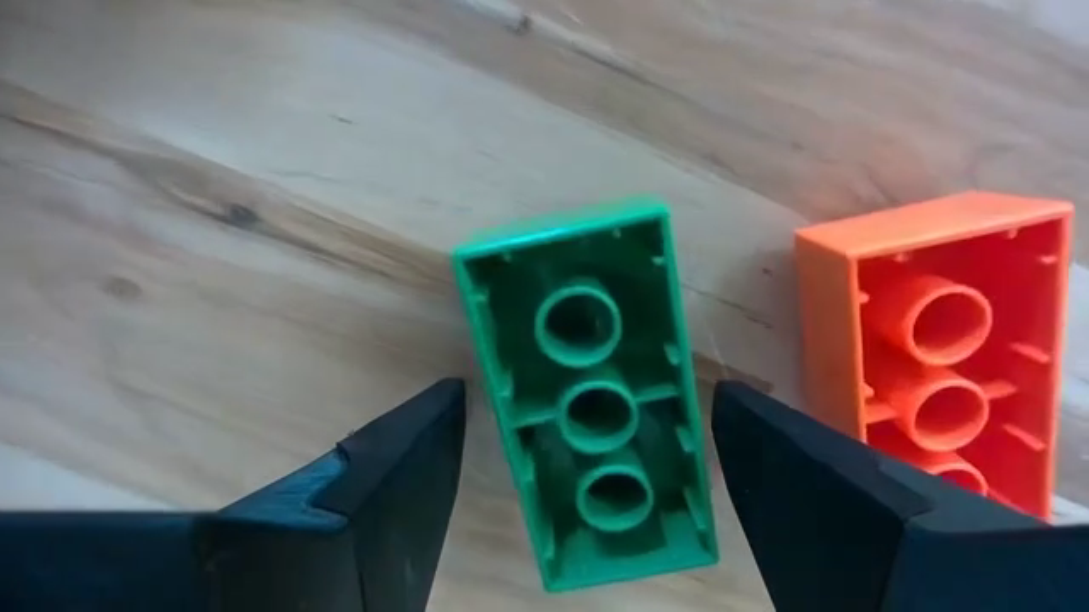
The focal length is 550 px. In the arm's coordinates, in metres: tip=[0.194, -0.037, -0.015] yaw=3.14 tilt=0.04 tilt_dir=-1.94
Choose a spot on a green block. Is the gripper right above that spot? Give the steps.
Green block: pixel (594, 417)
Spot straight below the gripper: (599, 407)
Offset right in the picture ≈ -0.002 m
Offset up in the picture ≈ 0.005 m
Picture right, in the arm's axes = (cos(yaw), sin(yaw)) = (cos(3.14), sin(3.14)) = (-1.000, 0.002)
Picture up, in the arm's axes = (-sin(yaw), cos(yaw)) = (-0.002, -1.000)
Move = offset right × picture right + offset up × picture up = -0.002 × (-1.000, 0.002) + 0.005 × (-0.002, -1.000) = (0.002, -0.005) m
Target = tip + move = (0.194, -0.037) + (0.002, -0.005) = (0.196, -0.042) m
Distance to move = √(0.002² + (-0.005)²) = 0.005 m
Lined up (within 0.02 m)? 0.005 < 0.02, so yes
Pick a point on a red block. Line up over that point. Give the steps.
Red block: pixel (945, 356)
Spot straight below the gripper: (599, 407)
Offset right in the picture ≈ 0.053 m
Offset up in the picture ≈ 0.018 m
Picture right, in the arm's axes = (cos(yaw), sin(yaw)) = (cos(3.14), sin(3.14)) = (-1.000, 0.002)
Picture up, in the arm's axes = (-sin(yaw), cos(yaw)) = (-0.002, -1.000)
Move = offset right × picture right + offset up × picture up = 0.053 × (-1.000, 0.002) + 0.018 × (-0.002, -1.000) = (-0.053, -0.018) m
Target = tip + move = (0.194, -0.037) + (-0.053, -0.018) = (0.141, -0.055) m
Distance to move = √((-0.053)² + (-0.018)²) = 0.056 m
Lined up before moving (within 0.02 m)? 0.056 ≥ 0.02, so no
